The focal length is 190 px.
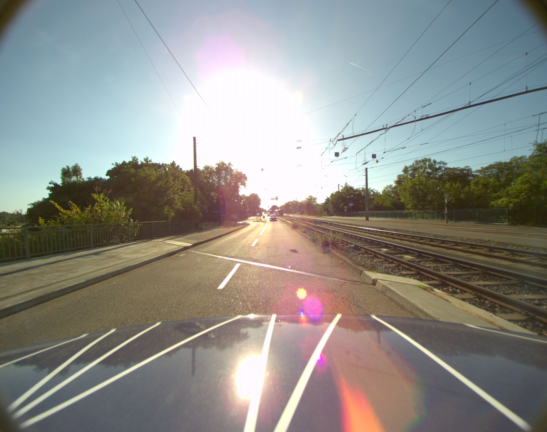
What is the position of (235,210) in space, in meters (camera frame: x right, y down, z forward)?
(-12.04, -2.32, 58.87)

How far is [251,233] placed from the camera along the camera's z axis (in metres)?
18.7

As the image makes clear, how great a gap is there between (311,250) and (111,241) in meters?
11.6

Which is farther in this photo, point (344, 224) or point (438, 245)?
point (344, 224)

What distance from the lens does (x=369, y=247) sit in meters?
9.27

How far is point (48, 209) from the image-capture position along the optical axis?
55.6 ft

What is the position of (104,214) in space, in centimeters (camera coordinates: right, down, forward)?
(-976, -19, 1102)

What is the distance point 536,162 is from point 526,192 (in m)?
24.2

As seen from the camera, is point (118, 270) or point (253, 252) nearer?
point (118, 270)

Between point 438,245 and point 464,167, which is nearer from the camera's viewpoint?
point 438,245

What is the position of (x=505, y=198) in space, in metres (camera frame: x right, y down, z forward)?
(23.10, -2.00, 19.17)

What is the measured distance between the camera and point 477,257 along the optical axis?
607 centimetres

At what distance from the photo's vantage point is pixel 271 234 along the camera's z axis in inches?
651

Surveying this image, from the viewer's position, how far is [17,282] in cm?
496

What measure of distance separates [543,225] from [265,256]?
903 inches

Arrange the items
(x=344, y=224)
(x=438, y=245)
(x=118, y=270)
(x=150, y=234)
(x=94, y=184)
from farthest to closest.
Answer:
(x=344, y=224)
(x=94, y=184)
(x=150, y=234)
(x=438, y=245)
(x=118, y=270)

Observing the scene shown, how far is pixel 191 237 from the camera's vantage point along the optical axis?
50.1 feet

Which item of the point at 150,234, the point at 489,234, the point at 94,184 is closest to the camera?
the point at 489,234

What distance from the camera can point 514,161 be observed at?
47438 mm

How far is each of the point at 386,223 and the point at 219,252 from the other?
2310 cm

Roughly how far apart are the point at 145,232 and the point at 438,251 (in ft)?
64.6

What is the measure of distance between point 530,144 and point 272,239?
50.5 metres

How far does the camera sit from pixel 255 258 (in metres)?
7.66
